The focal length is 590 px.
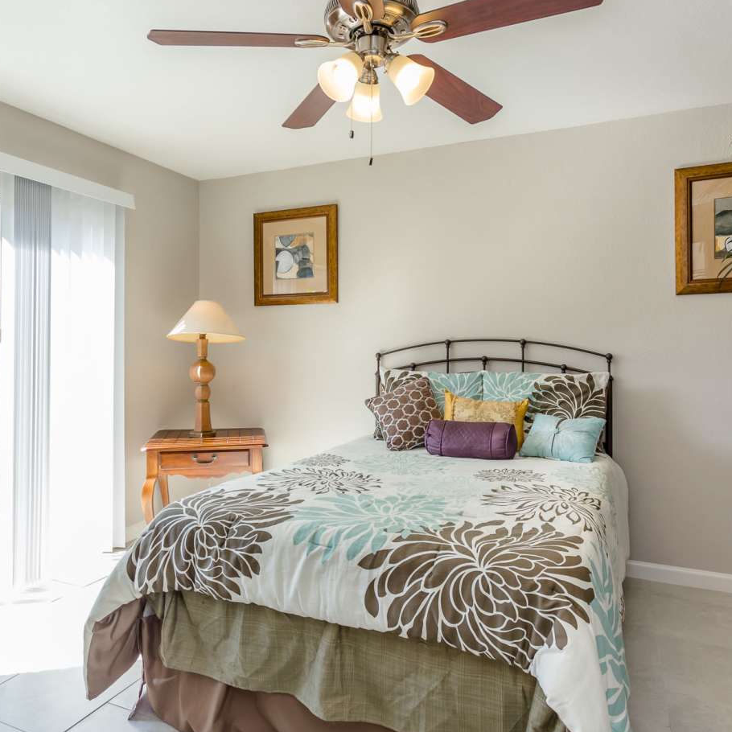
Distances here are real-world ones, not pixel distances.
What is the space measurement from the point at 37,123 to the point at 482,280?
2.51 m

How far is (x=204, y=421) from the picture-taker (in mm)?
3561

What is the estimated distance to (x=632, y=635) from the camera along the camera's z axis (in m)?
2.46

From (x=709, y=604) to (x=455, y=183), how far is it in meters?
2.52

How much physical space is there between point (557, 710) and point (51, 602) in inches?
97.5

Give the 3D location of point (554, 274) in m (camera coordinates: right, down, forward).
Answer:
(1.03, -0.50, 3.22)

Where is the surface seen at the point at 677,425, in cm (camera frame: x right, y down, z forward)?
(158, 30, 299)

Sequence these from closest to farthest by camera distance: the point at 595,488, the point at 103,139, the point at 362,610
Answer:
the point at 362,610, the point at 595,488, the point at 103,139

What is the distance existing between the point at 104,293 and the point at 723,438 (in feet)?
11.1

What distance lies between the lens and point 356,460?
2.56 m

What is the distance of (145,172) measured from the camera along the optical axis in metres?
3.68

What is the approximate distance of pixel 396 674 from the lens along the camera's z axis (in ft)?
4.82

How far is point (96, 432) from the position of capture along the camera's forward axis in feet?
10.9

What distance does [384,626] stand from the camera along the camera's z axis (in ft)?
4.76

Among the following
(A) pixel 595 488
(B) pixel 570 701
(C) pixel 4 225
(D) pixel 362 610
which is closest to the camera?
(B) pixel 570 701

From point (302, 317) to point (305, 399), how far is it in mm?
541

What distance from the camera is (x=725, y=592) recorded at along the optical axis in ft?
9.51

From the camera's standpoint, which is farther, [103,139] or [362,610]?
[103,139]

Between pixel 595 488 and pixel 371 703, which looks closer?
pixel 371 703

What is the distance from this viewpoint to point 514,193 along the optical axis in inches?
130

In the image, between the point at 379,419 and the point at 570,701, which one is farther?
the point at 379,419

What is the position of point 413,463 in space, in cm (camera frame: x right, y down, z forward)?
(20, 41, 249)

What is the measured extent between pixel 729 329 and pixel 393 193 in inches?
77.1
